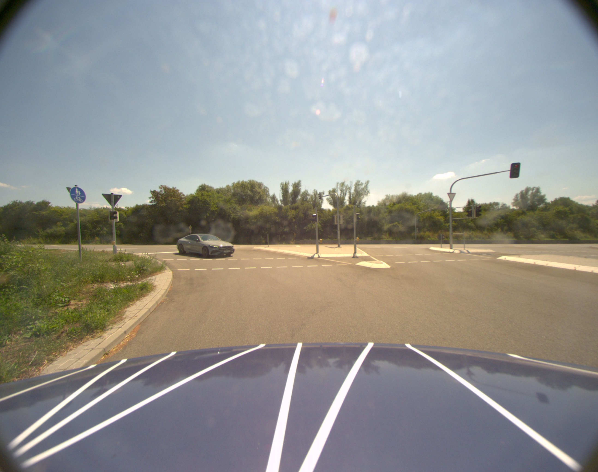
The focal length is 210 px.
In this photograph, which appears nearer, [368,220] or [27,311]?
[27,311]

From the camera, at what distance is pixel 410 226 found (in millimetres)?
43394

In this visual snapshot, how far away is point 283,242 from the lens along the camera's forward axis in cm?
3816

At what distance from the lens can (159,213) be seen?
116 feet

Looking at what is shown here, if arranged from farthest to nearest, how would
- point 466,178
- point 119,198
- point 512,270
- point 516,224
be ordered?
point 516,224 > point 466,178 > point 119,198 > point 512,270

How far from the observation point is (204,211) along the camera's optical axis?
3933cm

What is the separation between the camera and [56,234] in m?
37.4

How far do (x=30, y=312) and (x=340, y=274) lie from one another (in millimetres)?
7846

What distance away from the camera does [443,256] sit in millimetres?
13022

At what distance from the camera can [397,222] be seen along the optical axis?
134 feet

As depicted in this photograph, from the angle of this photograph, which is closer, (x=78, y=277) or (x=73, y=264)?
(x=78, y=277)

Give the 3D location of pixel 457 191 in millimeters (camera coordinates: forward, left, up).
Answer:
(16271, -12206, 3655)

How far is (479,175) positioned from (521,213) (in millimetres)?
58124

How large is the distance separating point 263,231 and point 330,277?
32946mm

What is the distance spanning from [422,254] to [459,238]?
35596 mm

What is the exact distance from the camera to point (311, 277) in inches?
310

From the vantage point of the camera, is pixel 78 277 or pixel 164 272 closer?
pixel 78 277

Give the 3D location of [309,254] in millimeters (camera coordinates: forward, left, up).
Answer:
(14241, -652, -1063)

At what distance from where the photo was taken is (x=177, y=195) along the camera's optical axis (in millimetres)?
37990

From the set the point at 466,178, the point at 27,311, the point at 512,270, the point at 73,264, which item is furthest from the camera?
the point at 466,178

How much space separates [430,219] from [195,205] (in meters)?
48.5

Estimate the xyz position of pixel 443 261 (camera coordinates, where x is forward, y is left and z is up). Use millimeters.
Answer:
(11195, -7617, -1223)

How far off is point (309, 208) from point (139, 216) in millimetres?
31563
